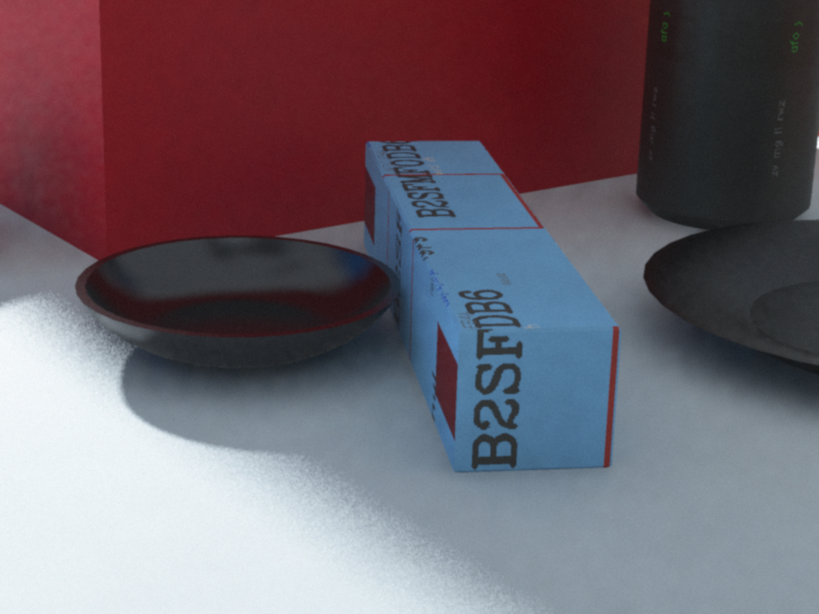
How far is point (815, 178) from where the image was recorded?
73.4 centimetres

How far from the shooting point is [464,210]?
1.735 ft

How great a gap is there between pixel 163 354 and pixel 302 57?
16.6 cm

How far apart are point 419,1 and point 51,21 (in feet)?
0.447

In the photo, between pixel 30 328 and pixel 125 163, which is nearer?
pixel 30 328

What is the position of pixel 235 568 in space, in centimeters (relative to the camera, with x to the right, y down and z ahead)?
(-3.9, 5.9, 38.7)

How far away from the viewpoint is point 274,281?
55.6cm

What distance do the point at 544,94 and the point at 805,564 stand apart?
329 millimetres

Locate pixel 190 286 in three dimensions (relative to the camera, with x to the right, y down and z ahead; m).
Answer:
(-0.070, -0.007, 0.551)

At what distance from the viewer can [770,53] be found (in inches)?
24.65

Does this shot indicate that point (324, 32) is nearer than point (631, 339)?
No

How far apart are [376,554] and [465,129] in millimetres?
304

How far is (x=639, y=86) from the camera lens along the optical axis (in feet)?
2.363

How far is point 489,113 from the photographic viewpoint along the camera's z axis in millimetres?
676

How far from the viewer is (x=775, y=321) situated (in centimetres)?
54.5

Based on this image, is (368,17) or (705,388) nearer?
(705,388)

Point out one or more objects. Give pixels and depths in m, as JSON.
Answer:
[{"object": "bowl", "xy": [237, 298], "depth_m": 0.551}]

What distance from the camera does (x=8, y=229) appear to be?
63.0cm
